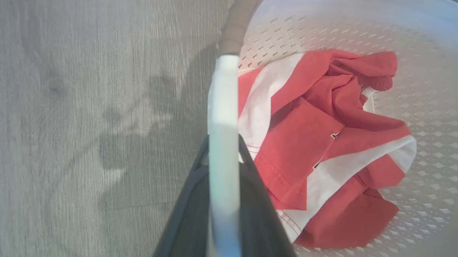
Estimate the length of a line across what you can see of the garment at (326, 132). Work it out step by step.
True size ≈ 19.9 cm
Edges: (307, 52), (353, 245)
Size in pixels = √((353 − 307)² + (245 − 52)²) = 198 px
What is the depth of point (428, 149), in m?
0.223
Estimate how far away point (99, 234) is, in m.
0.248
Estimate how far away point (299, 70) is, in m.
0.197
